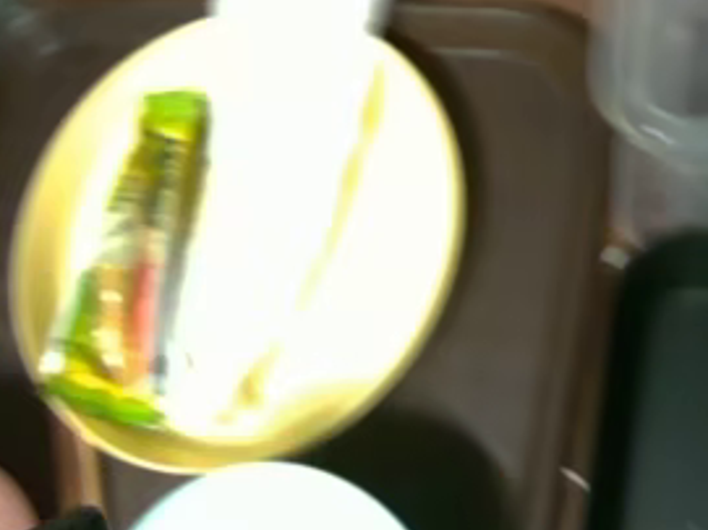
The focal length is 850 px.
Prompt: Is point <437, 191> more remote from the camera than point <144, 220>?
Response: No.

Prompt: What's the distance to point <453, 160> from the camera position? [meters] Number only.
Response: 0.306

Prompt: what depth is point <304, 66> at
[meters] Number only.
Response: 0.330

